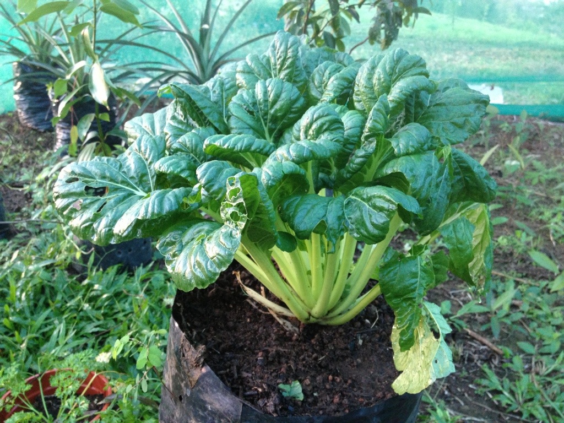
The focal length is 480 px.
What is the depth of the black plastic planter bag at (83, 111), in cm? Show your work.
Edge pixels: (54, 139), (120, 139)
Actual span ≈ 34.6 cm
Apparent span = 120 - 54 = 66 px
Distance = focal length · actual span / apparent span = 480 · 34.6 / 66 = 251.6 cm
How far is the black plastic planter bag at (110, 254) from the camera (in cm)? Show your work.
Edge pixels: (81, 255), (153, 255)
Actual span ≈ 32.4 cm
Apparent span = 153 - 81 = 72 px
Distance = focal length · actual span / apparent span = 480 · 32.4 / 72 = 216.0 cm
